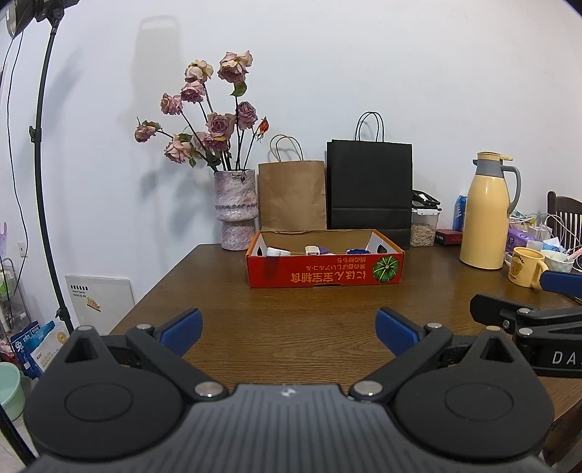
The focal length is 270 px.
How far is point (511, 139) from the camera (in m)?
0.807
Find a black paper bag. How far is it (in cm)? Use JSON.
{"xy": [368, 191], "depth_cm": 76.8}
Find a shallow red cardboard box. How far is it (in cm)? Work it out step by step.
Pixel: (298, 270)
Opposite edges: (246, 259), (403, 257)
Apparent span = √((403 − 246)² + (259 − 257)²) = 157 px
Physical span ≈ 32.8 cm
Depth = focal length × physical span / apparent span = 270 × 32.8 / 157 = 56.4 cm
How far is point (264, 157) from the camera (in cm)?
85.3
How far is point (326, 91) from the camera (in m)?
0.791
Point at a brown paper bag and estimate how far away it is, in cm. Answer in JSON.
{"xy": [291, 187], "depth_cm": 81.7}
